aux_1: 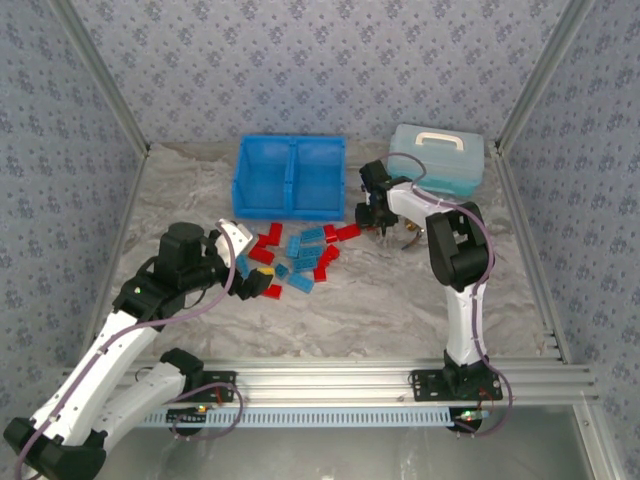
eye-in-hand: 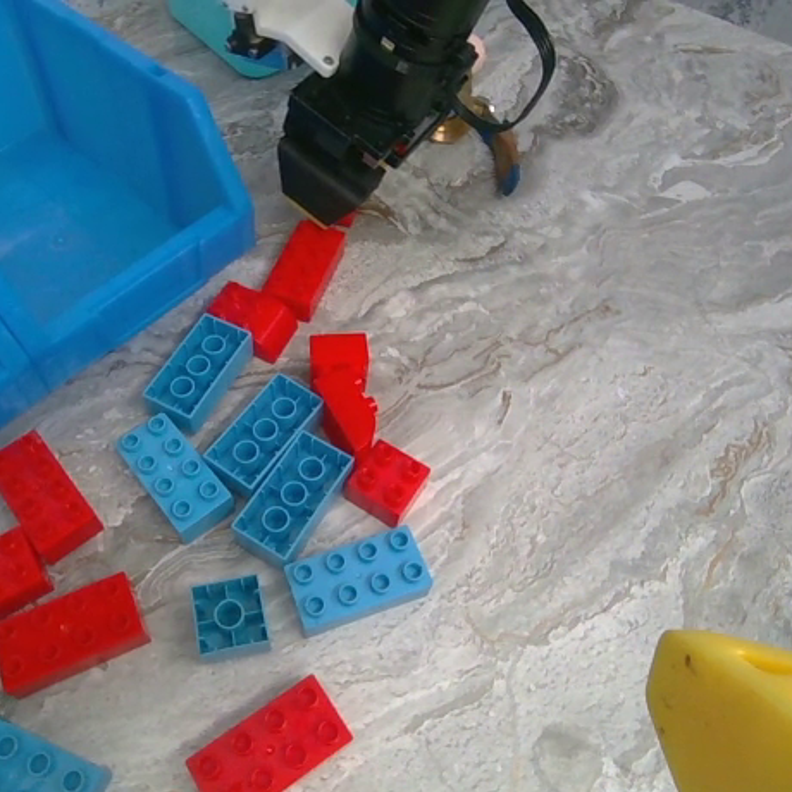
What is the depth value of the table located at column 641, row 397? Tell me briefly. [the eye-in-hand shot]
Roughly 386 mm from the viewpoint.
